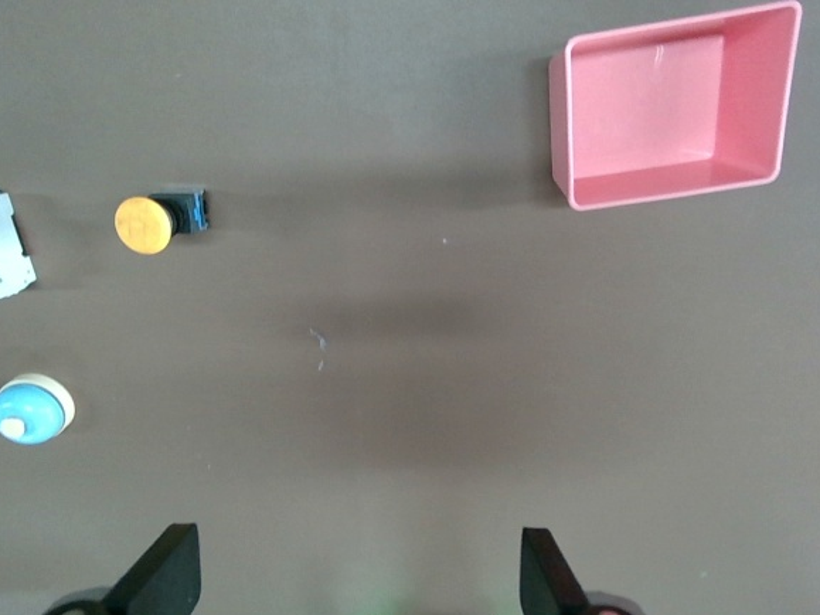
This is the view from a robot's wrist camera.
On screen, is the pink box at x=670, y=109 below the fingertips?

No.

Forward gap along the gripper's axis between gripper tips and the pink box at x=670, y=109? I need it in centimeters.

Along the gripper's pointing direction, the pink box at x=670, y=109 lies ahead of the fingertips by 27.9 cm.

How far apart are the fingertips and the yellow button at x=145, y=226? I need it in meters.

Measured at the fingertips, my distance to the yellow button at x=145, y=226 is 0.300 m.

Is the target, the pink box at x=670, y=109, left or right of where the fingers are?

With the gripper as reference, the pink box at x=670, y=109 sits to the right.

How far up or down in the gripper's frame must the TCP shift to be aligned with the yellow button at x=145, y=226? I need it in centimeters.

The up/down move of the end effector in its own frame that lines it up with the yellow button at x=145, y=226 is 11.4 cm up.

